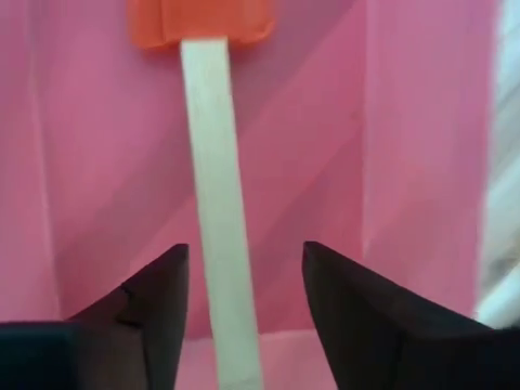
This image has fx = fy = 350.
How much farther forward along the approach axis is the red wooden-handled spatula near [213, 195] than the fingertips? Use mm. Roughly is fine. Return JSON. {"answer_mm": 29}
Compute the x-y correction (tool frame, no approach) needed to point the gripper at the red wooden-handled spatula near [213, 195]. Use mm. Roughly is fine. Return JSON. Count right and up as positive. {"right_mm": -12, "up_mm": 11}
